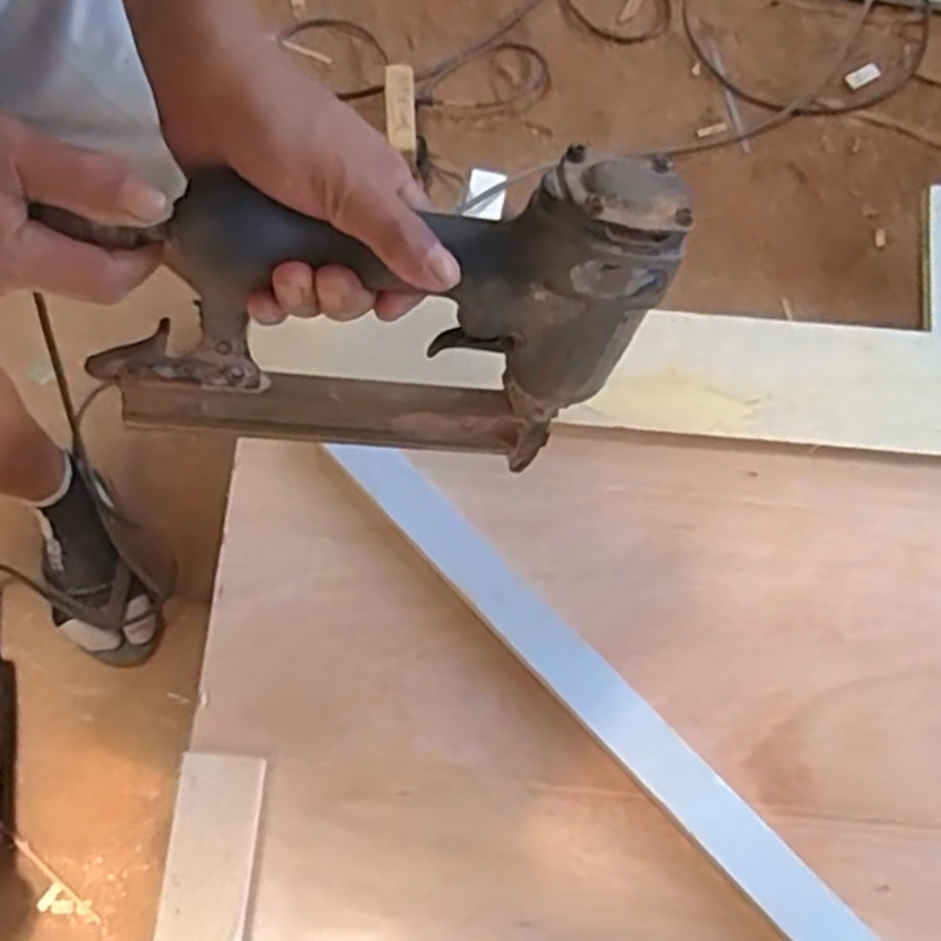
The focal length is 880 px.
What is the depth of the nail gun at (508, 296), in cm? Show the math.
Edges: (32, 217), (680, 175)
Actual size ≈ 29.5 cm
Size in the image = √((680 − 32)² + (217 − 175)²) = 649 px
Distance = focal length × actual size / size in the image = 880 × 29.5 / 649 = 40.0 cm
